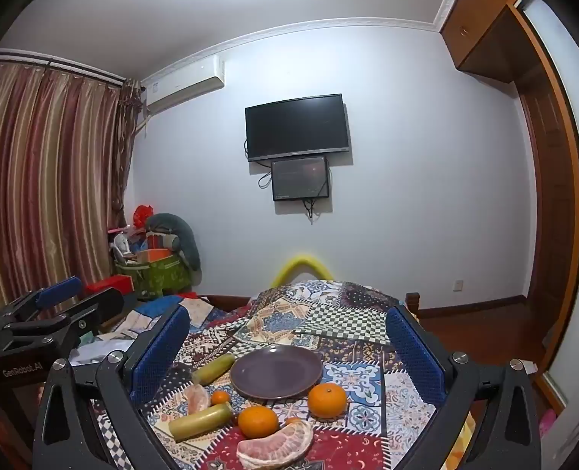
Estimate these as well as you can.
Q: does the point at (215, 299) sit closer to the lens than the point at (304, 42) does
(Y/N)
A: Y
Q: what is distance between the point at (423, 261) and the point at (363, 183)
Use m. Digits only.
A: 0.73
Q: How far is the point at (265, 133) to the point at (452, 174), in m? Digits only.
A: 1.39
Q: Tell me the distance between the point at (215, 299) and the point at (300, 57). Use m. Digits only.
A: 1.85
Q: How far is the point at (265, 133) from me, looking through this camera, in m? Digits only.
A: 1.56
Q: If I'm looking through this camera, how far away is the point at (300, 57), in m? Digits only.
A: 1.47
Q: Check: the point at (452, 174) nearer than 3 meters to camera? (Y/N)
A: Y
